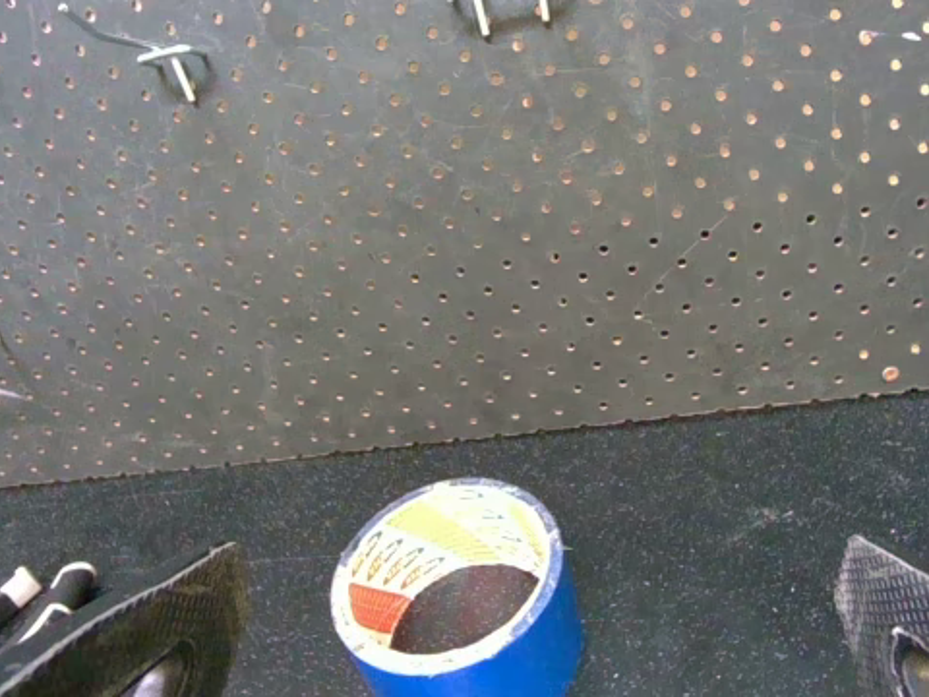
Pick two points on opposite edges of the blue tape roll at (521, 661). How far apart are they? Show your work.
Actual span ≈ 9.1 cm
Opposite edges: (333, 587), (573, 587)
Apparent span = 573 − 333 = 240 px
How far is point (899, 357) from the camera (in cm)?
32.9
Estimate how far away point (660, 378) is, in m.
0.350
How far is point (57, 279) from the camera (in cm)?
36.8
